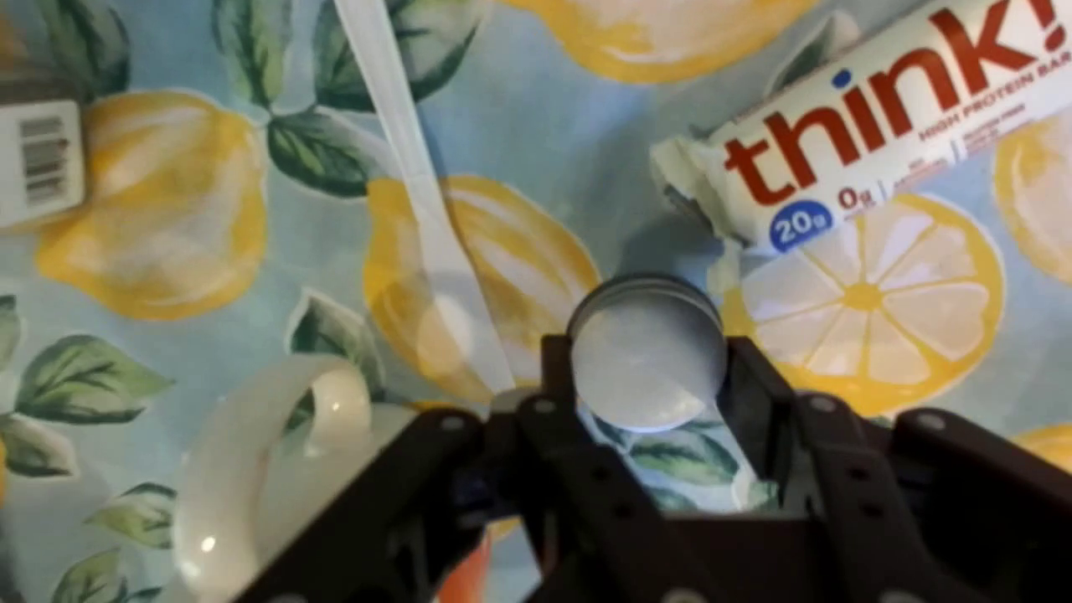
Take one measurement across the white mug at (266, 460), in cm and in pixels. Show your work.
Physical size ≈ 6.6 cm
Endpoints: (173, 556), (358, 368)
Apparent size = sqrt((358 - 173)^2 + (556 - 368)^2) = 264 px
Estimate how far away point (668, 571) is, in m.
0.07
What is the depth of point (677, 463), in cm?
21.0
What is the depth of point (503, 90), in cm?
16.5
